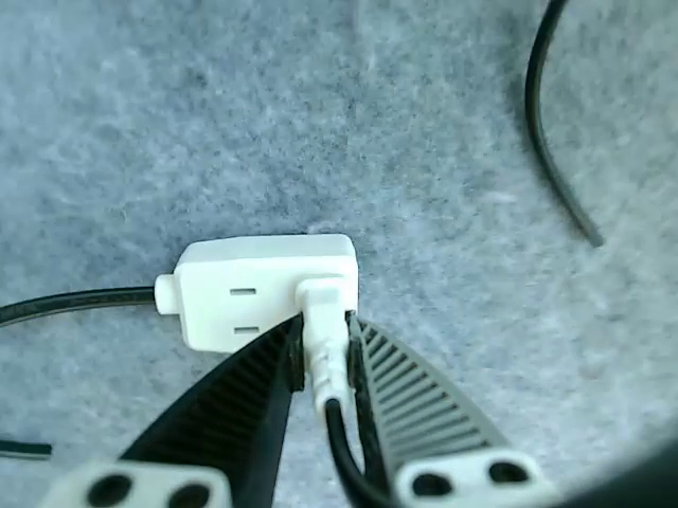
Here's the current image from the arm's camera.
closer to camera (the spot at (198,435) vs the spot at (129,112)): The spot at (198,435).
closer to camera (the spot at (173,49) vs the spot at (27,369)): The spot at (173,49).
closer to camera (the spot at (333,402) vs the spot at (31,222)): The spot at (333,402).
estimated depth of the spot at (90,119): 12.6 centimetres.
